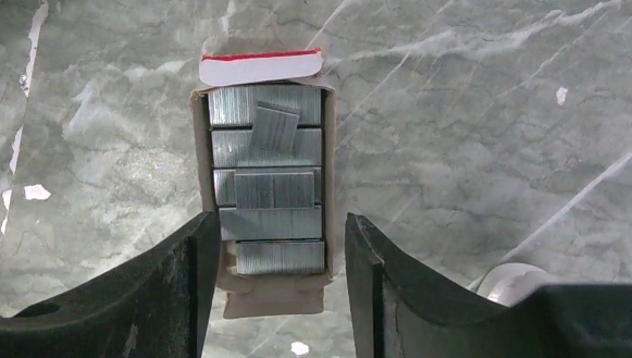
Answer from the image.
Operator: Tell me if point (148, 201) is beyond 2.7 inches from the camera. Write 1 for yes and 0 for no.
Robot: 1
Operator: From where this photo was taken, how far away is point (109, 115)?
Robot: 5.9 inches.
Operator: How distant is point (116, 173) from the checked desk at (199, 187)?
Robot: No checked desk in this image.
